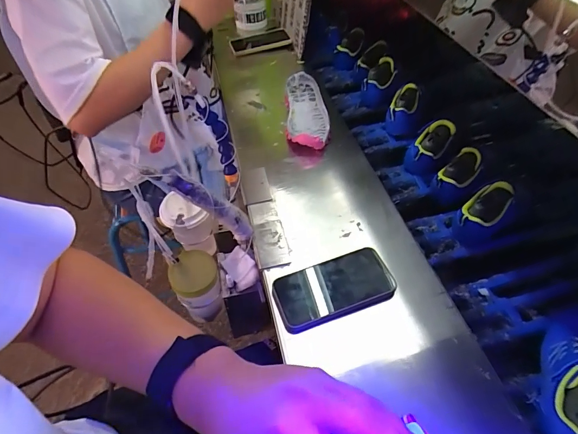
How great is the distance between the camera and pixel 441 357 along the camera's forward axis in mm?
488

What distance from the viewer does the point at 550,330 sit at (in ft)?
1.677

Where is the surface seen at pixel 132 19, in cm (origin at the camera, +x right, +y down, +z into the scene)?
(-28.1, -35.4, 64.8)

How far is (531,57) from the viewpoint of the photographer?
930mm

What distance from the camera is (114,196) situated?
0.889 meters

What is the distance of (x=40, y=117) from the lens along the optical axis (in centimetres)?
96.7

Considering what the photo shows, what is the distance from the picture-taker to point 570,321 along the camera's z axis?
524 millimetres

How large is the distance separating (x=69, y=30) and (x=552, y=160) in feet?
3.192

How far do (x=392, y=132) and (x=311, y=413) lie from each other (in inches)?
27.76

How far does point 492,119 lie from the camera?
3.095ft

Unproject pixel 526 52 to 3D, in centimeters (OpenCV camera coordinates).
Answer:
(60.9, -42.0, 92.6)

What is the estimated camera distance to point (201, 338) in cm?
30.5

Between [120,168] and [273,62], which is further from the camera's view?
[273,62]

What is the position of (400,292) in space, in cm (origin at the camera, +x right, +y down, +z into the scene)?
(16.0, 10.7, 51.6)

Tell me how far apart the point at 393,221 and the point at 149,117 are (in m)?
0.573

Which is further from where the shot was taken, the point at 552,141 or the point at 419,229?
the point at 552,141

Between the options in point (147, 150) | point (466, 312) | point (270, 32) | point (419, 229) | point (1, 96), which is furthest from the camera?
point (270, 32)

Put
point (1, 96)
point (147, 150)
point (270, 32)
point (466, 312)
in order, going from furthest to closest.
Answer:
point (270, 32) > point (1, 96) > point (147, 150) > point (466, 312)

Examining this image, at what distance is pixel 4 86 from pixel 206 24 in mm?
612

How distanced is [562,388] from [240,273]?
43.3cm

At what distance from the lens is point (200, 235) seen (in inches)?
26.74

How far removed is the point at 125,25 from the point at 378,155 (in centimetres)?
56.0

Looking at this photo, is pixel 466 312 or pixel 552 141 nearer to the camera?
pixel 466 312
